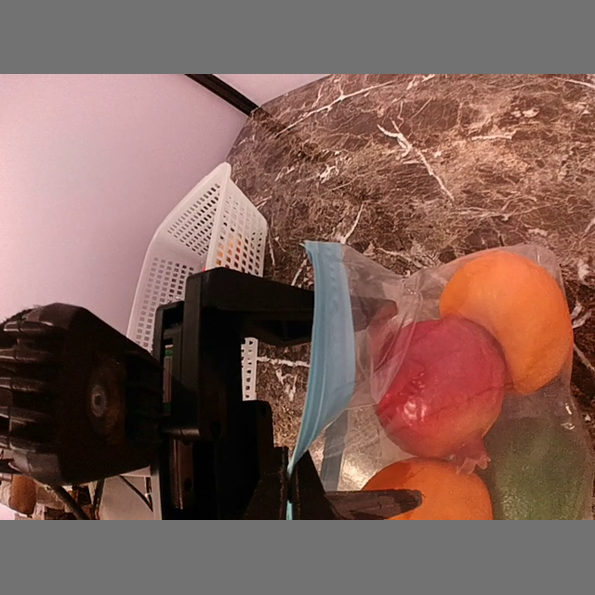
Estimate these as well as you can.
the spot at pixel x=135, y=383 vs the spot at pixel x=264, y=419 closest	the spot at pixel x=135, y=383
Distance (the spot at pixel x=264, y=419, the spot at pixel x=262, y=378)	0.214 m
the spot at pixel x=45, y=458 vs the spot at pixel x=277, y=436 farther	the spot at pixel x=277, y=436
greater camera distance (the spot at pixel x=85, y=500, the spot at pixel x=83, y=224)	the spot at pixel x=85, y=500
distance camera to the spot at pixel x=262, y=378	0.365 m
